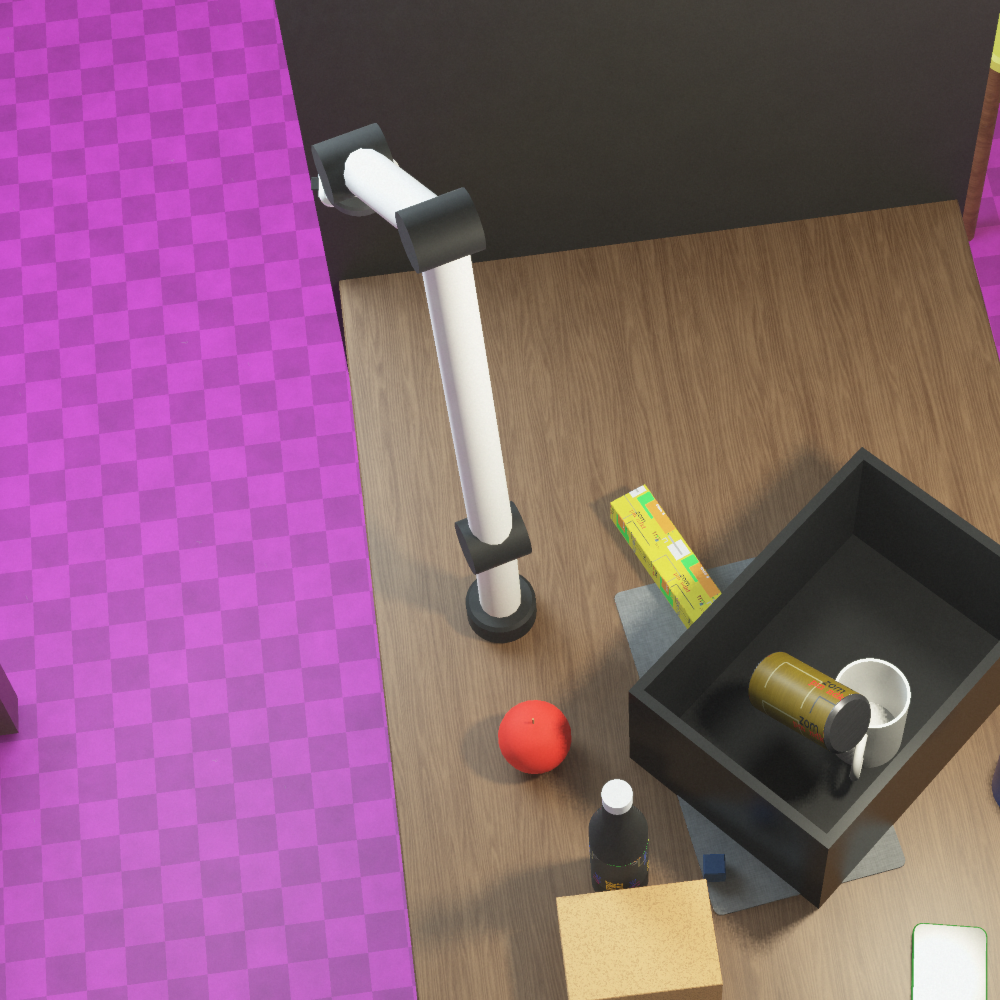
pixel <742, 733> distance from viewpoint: 9 feet
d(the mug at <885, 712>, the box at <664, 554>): 1 foot
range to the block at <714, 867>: 9 feet
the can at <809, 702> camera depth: 8 feet
